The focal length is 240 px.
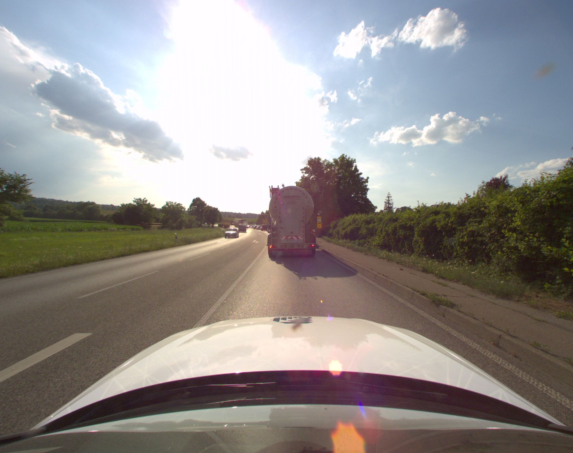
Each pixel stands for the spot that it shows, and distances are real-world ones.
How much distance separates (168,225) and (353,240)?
63700 mm

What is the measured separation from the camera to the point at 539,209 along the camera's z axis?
4955 millimetres

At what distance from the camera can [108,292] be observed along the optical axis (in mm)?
5740

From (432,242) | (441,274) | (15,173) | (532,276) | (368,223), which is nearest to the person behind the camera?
(532,276)

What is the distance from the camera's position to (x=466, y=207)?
747cm

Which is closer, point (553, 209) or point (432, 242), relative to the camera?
point (553, 209)

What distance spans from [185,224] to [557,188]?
265 feet

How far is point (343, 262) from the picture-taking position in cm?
1016

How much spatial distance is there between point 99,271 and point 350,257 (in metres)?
9.80

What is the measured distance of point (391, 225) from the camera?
12365mm

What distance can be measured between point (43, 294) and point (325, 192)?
32383 mm

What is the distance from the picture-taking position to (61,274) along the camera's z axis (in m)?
7.94

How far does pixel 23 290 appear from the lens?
5955 mm

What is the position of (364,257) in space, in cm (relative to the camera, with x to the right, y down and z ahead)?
(356, 141, 1077)

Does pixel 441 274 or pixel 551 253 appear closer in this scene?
pixel 551 253

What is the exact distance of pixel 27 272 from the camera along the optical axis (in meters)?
8.26

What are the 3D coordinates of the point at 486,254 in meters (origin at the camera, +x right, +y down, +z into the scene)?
(5.63, 0.78, 6.59)

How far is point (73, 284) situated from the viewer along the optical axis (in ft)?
21.2

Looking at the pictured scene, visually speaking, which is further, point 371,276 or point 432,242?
point 432,242

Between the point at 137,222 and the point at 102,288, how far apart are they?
8041cm

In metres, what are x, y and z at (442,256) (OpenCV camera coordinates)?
(5.58, 1.06, 8.40)

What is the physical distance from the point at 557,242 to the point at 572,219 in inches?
18.5

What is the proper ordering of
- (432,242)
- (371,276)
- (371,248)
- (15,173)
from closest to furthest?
(371,276), (432,242), (371,248), (15,173)
